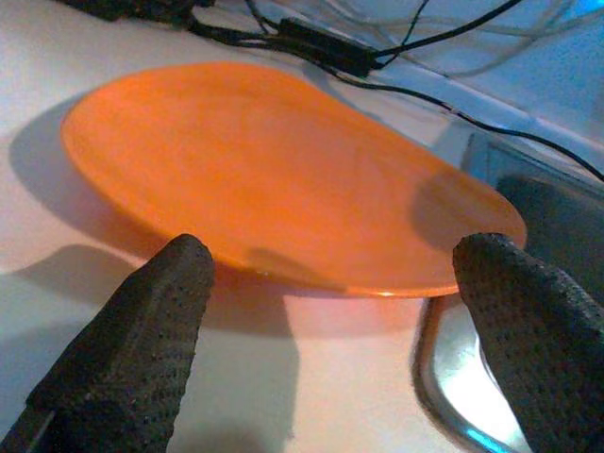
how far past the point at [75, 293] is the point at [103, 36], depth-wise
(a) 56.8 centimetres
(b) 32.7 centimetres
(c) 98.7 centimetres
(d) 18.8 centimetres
(d) 18.8 centimetres
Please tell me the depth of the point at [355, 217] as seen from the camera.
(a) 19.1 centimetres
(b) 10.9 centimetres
(a) 19.1 centimetres
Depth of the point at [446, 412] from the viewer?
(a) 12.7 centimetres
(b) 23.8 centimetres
(a) 12.7 centimetres
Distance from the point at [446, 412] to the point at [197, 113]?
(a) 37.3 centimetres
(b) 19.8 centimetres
(b) 19.8 centimetres
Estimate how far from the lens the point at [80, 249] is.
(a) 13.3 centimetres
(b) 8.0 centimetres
(a) 13.3 centimetres
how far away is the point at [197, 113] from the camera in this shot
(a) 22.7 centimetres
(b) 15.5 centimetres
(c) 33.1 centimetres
(a) 22.7 centimetres
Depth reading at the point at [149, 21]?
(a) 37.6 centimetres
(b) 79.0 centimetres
(a) 37.6 centimetres
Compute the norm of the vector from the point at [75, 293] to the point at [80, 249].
2.0 centimetres
